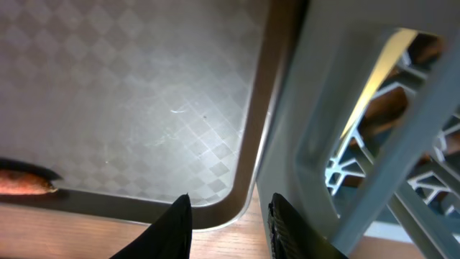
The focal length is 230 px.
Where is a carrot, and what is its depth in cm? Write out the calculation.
Pixel: (19, 183)
Endpoints: (28, 173), (28, 194)
Apparent size = 194 − 173 = 21 px
Actual size ≈ 1.7 cm
Distance = focal length × actual size / apparent size = 230 × 1.7 / 21 = 18.6 cm
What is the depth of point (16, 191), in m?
0.18
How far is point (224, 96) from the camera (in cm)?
15.1
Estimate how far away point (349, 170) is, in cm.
15.6
